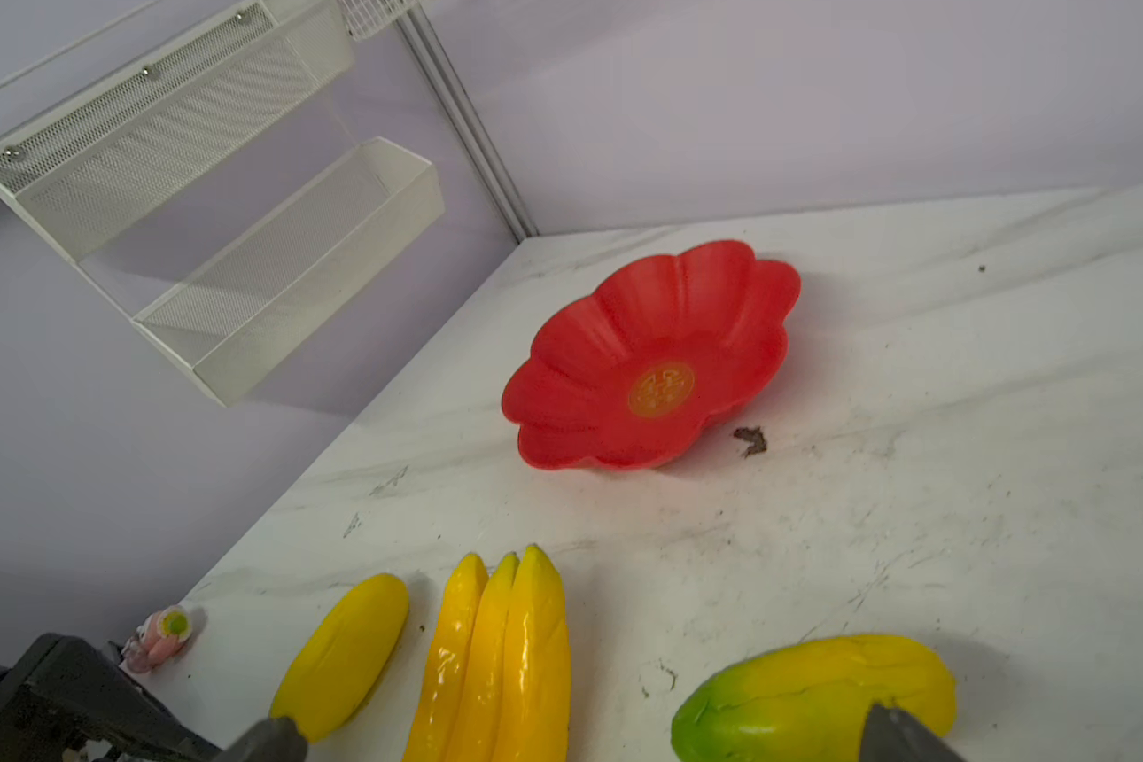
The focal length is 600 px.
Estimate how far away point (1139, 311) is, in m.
0.351
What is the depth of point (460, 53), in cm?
79.1
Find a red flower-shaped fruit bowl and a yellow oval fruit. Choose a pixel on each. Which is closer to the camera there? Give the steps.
Red flower-shaped fruit bowl: pixel (658, 354), depth ≈ 54.1 cm
Yellow oval fruit: pixel (771, 723), depth ≈ 24.9 cm
Comparison: 24.9 < 54.1
Closer: yellow oval fruit
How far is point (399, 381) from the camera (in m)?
0.779
